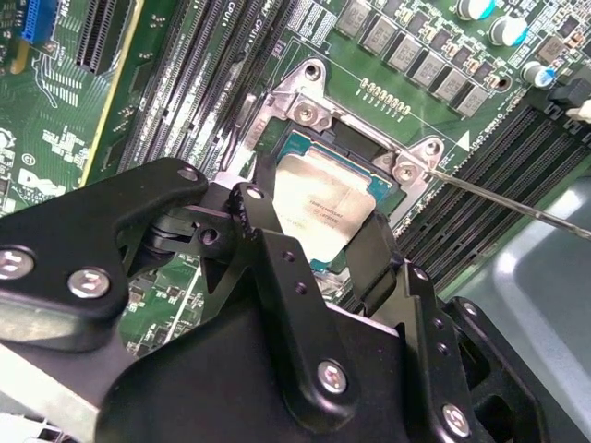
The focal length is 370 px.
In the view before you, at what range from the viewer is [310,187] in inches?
5.68

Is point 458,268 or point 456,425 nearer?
point 456,425

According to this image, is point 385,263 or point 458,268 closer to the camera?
point 385,263

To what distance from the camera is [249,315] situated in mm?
75

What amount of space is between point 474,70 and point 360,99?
41 millimetres

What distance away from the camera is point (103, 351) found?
0.061 m

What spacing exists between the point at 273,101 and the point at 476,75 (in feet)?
0.243

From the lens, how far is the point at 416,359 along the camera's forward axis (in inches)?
3.16

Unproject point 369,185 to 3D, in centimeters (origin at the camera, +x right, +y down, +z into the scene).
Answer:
(3.0, -1.4, 14.7)

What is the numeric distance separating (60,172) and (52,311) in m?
0.121

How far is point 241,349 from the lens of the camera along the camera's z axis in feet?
0.221

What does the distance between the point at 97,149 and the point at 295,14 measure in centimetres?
7.8

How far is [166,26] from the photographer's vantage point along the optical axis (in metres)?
0.118

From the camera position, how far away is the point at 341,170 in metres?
0.143

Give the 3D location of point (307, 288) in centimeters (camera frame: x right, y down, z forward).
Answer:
(0.3, 1.5, 7.9)

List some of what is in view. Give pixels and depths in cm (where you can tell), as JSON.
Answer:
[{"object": "cpu", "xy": [323, 205], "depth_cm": 14.7}, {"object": "thin lever", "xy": [518, 207]}]

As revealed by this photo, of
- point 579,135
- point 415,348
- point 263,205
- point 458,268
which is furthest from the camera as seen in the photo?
point 458,268

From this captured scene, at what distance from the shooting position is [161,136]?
5.59 inches
